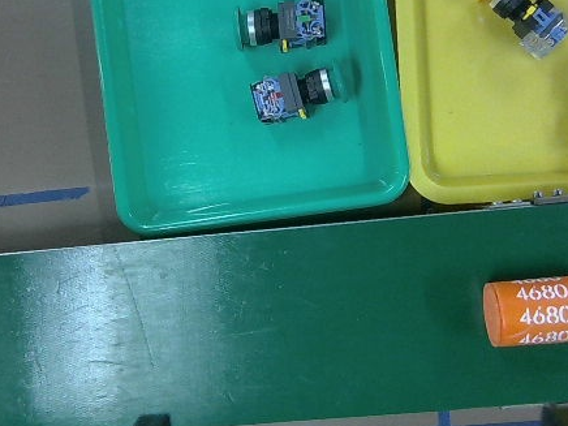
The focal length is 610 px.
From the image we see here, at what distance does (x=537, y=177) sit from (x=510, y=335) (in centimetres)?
15.4

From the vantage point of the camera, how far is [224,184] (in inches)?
21.45

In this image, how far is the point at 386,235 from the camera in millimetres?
463

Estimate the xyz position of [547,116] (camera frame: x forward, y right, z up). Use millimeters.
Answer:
(520, 230, 84)

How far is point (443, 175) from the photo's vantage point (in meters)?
0.523

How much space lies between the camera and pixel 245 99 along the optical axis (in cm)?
54.2

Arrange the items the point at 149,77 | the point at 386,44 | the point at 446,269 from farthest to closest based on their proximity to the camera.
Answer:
the point at 149,77
the point at 386,44
the point at 446,269

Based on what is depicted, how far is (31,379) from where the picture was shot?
49.0cm

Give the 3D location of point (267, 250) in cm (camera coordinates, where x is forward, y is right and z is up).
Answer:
(47.2, -1.3, -2.9)

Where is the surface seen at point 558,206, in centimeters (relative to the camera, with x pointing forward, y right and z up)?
(45.3, 20.8, 0.5)

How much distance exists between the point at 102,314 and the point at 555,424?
407mm

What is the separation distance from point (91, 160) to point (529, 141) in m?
0.392

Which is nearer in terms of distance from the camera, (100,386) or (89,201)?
(100,386)

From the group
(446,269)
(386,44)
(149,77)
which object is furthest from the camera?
(149,77)

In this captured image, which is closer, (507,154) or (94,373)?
(94,373)

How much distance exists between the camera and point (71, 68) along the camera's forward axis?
1.836 ft

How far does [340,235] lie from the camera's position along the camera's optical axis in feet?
1.530

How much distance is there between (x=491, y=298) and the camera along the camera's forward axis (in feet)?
1.443

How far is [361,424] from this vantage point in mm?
537

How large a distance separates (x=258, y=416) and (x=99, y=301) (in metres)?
0.154

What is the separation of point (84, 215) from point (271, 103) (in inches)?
8.00

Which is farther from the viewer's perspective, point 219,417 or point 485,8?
point 485,8

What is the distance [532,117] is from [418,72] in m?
0.110
